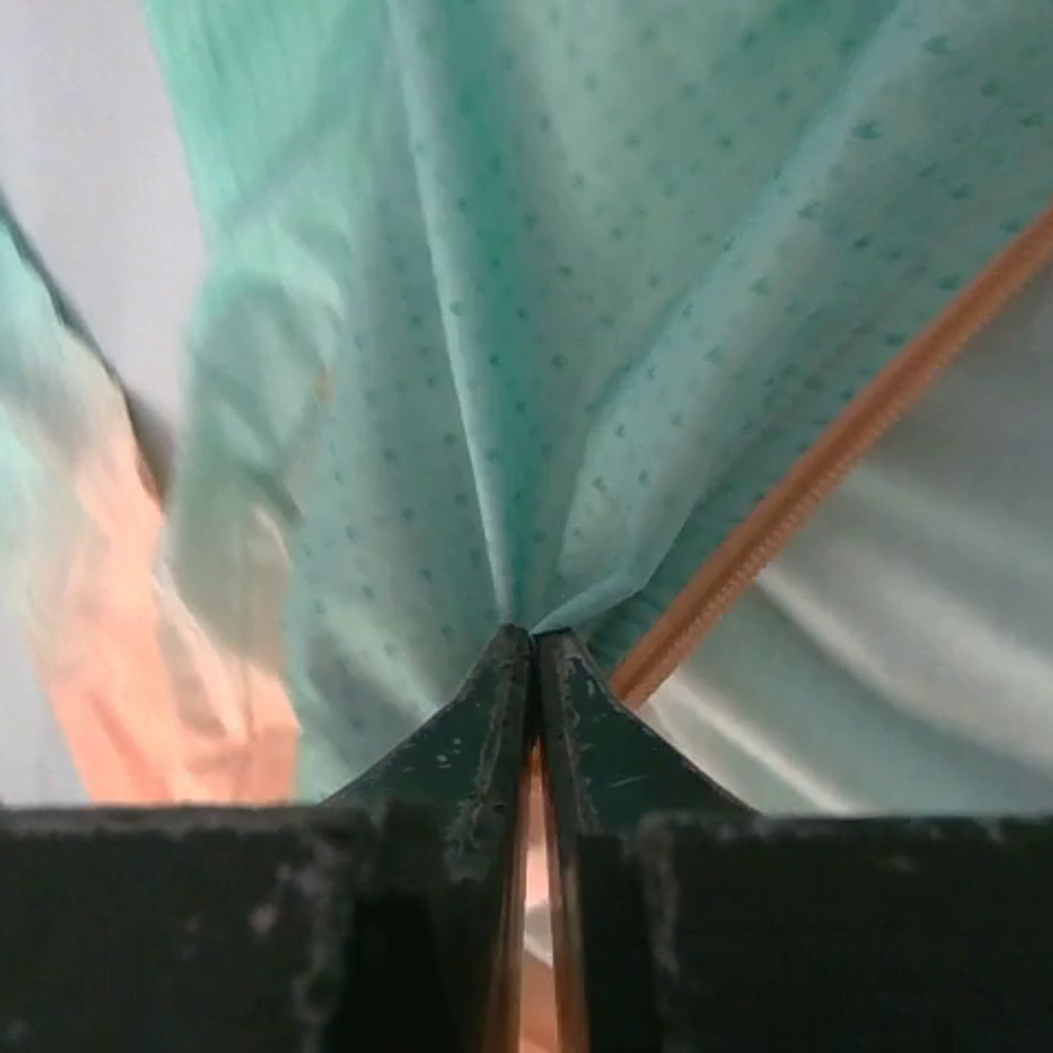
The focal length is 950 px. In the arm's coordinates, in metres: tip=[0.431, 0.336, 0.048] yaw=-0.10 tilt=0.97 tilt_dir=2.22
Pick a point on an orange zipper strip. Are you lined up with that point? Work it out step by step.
Orange zipper strip: at (757, 538)
Going straight down, the gripper lands at: (667, 593)
Error right in the picture ≈ 0.024 m
Error up in the picture ≈ 0.015 m
Picture right, in the arm's axes = (cos(yaw), sin(yaw)) = (cos(-0.10), sin(-0.10)) = (0.995, -0.100)
Picture up, in the arm's axes = (-sin(yaw), cos(yaw)) = (0.100, 0.995)
Move = error right * picture right + error up * picture up = 0.024 * (0.995, -0.100) + 0.015 * (0.100, 0.995) = (0.025, 0.013) m
Target = tip + move = (0.431, 0.336) + (0.025, 0.013) = (0.456, 0.349) m
Length of the move = sqrt(0.025^2 + 0.013^2) = 0.028 m
Lined up (within 0.02 m)? 0.028 >= 0.02, so no
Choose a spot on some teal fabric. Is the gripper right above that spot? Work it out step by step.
Teal fabric: at (595, 224)
Going straight down, the gripper lands at: (667, 593)
Error right in the picture ≈ -0.012 m
Error up in the picture ≈ 0.065 m
Picture right, in the arm's axes = (cos(yaw), sin(yaw)) = (cos(-0.10), sin(-0.10)) = (0.995, -0.100)
Picture up, in the arm's axes = (-sin(yaw), cos(yaw)) = (0.100, 0.995)
Move = error right * picture right + error up * picture up = -0.012 * (0.995, -0.100) + 0.065 * (0.100, 0.995) = (-0.005, 0.066) m
Target = tip + move = (0.431, 0.336) + (-0.005, 0.066) = (0.426, 0.402) m
Length of the move = sqrt((-0.005)^2 + 0.066^2) = 0.066 m
Lined up (within 0.02 m)? 0.066 >= 0.02, so no
